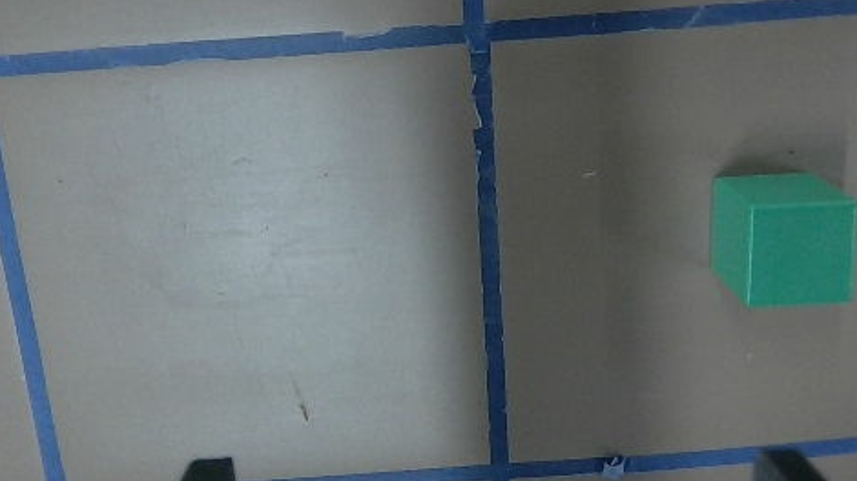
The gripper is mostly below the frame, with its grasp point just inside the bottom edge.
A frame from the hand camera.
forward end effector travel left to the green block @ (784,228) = 8.5 in
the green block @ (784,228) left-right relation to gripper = right
